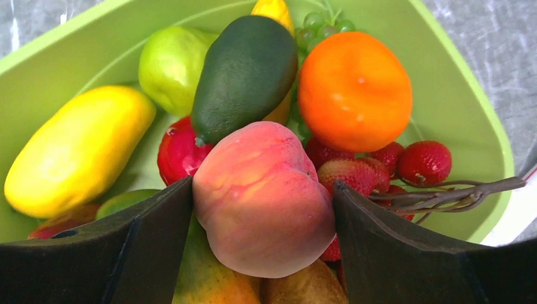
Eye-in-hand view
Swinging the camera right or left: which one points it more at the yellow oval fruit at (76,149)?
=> Left
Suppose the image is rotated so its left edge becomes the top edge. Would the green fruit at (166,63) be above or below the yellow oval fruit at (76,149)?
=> Below
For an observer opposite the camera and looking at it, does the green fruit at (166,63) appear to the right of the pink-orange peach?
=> Yes
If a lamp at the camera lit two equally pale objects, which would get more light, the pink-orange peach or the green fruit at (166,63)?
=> The pink-orange peach
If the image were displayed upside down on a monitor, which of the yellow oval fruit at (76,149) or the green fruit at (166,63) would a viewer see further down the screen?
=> The green fruit
